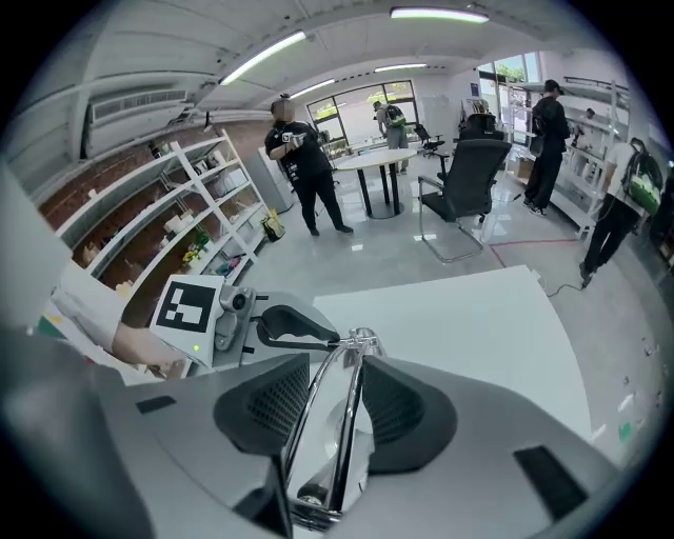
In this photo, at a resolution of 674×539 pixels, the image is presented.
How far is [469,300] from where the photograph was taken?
310 millimetres

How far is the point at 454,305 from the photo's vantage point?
1.049ft

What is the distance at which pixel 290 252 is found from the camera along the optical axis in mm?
2300

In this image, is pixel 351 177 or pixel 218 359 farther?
pixel 351 177

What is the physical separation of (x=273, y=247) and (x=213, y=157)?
1.719m

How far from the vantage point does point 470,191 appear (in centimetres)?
85.8

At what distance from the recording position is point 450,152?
11.344 ft

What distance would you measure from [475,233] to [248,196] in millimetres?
3670

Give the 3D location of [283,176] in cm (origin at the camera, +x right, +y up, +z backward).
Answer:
(-121.0, 254.6, -352.6)

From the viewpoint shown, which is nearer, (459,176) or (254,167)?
(459,176)

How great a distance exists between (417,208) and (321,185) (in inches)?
54.82

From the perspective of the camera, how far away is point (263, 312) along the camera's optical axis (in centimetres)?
18.2

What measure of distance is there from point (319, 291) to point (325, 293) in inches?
3.17

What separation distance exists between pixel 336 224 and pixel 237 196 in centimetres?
197.1

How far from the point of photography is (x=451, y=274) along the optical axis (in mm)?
1219

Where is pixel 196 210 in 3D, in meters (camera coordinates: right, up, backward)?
(-2.067, 1.034, -1.894)

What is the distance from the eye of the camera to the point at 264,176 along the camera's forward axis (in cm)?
300.6

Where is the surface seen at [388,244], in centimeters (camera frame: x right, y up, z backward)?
(63.4, 37.3, -173.3)

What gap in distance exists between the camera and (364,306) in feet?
1.352

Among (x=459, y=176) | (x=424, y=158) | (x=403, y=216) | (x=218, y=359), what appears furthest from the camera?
(x=424, y=158)

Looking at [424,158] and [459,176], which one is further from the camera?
[424,158]

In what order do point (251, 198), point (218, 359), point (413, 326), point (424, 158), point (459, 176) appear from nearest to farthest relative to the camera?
point (218, 359)
point (413, 326)
point (459, 176)
point (251, 198)
point (424, 158)

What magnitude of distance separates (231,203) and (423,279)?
3.047 metres
